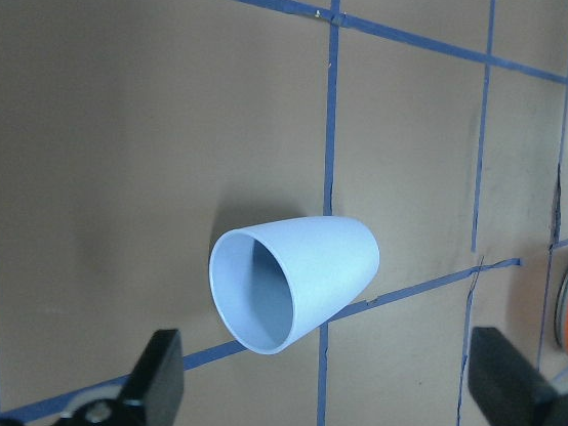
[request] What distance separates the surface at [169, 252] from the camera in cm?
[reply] 29.1 cm
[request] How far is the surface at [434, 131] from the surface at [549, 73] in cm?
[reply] 29.4 cm
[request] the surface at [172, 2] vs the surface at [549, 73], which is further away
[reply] the surface at [549, 73]
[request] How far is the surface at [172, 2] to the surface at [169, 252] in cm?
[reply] 14.7 cm
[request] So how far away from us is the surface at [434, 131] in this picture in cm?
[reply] 48.1 cm
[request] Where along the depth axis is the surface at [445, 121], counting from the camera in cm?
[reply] 49.3 cm
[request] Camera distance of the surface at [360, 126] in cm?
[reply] 40.6 cm
